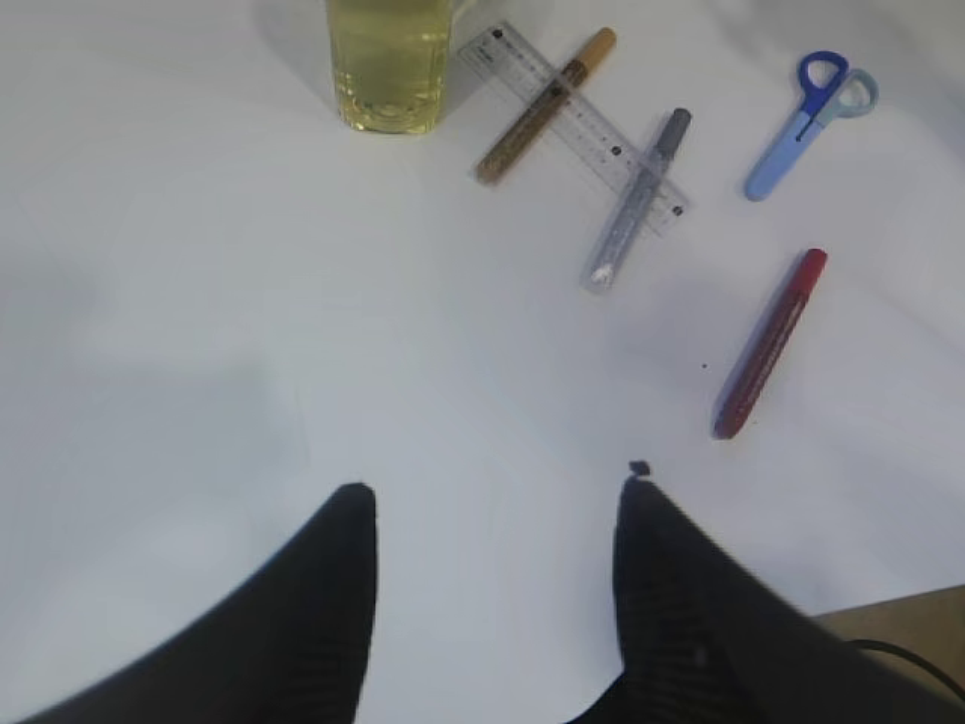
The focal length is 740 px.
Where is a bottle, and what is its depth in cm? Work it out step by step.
Location: (389, 44)
Edges: (333, 66), (445, 66)
Size in the image = 445 − 333 = 112 px
Real size ≈ 5.7 cm
Depth = focal length × real size ÷ size in the image = 740 × 5.7 ÷ 112 = 37.7 cm
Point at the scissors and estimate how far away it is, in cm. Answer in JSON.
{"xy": [822, 106], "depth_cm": 46.9}
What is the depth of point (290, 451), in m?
0.376
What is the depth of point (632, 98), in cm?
45.8
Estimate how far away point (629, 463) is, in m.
0.397
